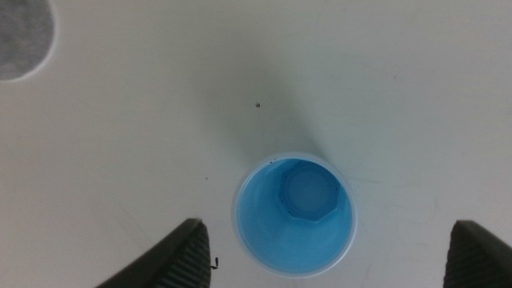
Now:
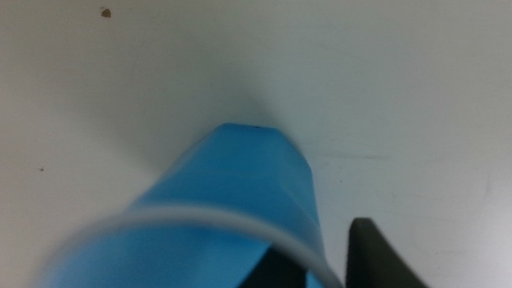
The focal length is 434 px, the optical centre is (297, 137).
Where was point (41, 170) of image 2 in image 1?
[211, 179]
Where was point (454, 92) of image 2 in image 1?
[417, 154]
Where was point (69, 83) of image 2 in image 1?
[237, 136]
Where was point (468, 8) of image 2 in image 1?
[421, 114]
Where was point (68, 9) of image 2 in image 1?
[245, 104]
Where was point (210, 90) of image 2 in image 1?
[300, 144]
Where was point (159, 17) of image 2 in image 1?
[283, 110]
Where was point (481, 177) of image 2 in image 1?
[435, 201]
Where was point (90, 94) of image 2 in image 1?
[245, 143]
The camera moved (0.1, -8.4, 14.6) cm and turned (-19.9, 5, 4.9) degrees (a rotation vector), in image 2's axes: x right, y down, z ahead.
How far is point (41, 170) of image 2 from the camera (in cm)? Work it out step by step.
Match in image 1: (211, 179)
Lens distortion: small
Without the rotation = (211, 179) rotated by (19.9, -5, -4.9) degrees = (165, 35)
Shift in y = 35 - 170 = -135 px
Pixels from centre = 35 - 137 = -102 px
Depth = (focal length * move down - pixels from centre * move ahead) / shift = (434 * (-8.4) - (-102) * 14.6) / (-135) = (-3645.6 - (-1489.2)) / (-135) = -2156.4 / (-135) = 16.0 cm
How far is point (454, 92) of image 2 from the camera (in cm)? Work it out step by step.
Match in image 1: (417, 154)
Lens distortion: small
Without the rotation = (417, 154) rotated by (19.9, -5, -4.9) degrees = (376, -9)
Shift in y = -9 - 92 = -101 px
Pixels from centre = -9 - 137 = -146 px
Depth = (focal length * move down - pixels from centre * move ahead) / shift = (434 * (-8.4) - (-146) * 14.6) / (-101) = (-3645.6 - (-2131.6)) / (-101) = -1514 / (-101) = 15.0 cm
